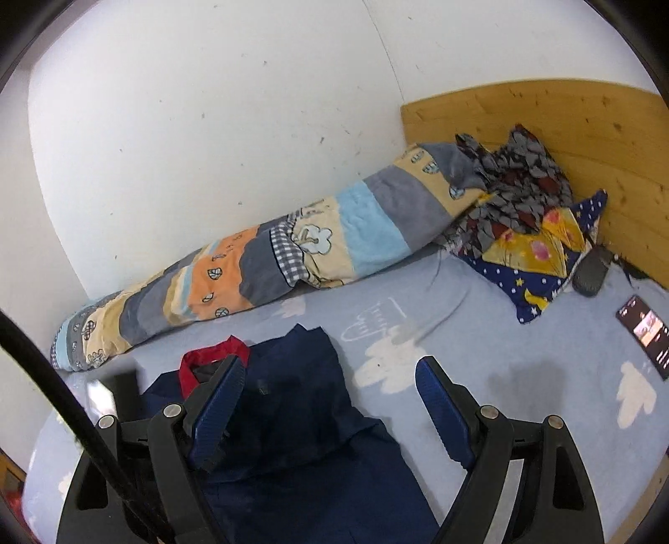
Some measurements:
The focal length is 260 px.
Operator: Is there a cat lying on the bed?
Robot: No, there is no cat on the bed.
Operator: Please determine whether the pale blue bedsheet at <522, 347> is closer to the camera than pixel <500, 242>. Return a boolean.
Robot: True
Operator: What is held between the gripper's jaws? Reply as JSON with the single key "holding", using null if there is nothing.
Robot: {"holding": null}
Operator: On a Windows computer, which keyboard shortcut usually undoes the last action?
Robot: Ctrl+Z
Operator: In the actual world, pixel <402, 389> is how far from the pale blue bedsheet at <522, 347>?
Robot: That's roughly 7.9 inches.
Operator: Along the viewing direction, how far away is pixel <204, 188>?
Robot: 37.6 inches from the camera.
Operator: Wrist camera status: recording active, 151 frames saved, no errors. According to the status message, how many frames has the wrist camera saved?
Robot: The wrist camera has saved 151 frames.
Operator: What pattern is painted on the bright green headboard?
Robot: The headboard isn't bright green; it is plain light-brown wood with visible grain and knots.
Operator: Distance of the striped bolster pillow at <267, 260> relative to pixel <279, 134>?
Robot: Approximately 26.9 inches.
